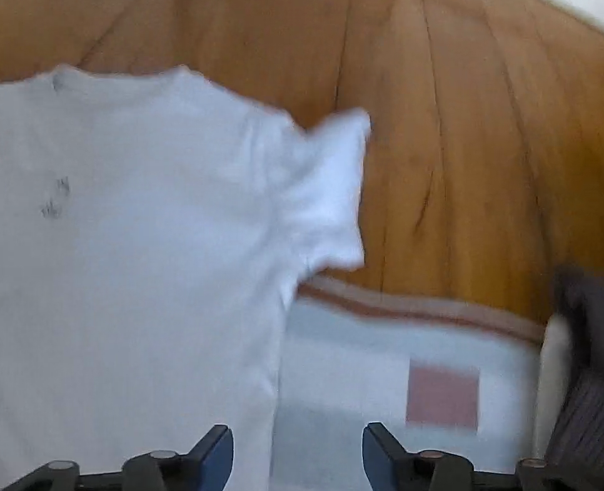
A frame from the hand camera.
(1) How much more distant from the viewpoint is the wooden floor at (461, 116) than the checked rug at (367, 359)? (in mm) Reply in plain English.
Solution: About 227 millimetres further away.
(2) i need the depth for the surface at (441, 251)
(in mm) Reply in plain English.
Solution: Around 492 millimetres.
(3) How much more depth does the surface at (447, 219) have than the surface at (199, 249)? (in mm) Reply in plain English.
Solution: Looks like 89 millimetres.
